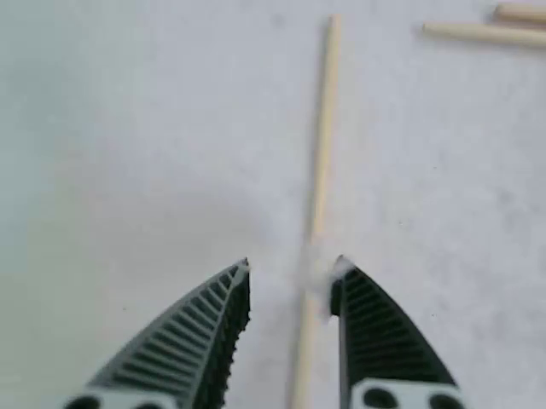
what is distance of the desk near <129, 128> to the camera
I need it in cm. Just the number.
18.6
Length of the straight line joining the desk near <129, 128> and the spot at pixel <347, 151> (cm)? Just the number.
10.4
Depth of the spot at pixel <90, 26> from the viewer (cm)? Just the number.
18.9
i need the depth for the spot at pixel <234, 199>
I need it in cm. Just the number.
17.6
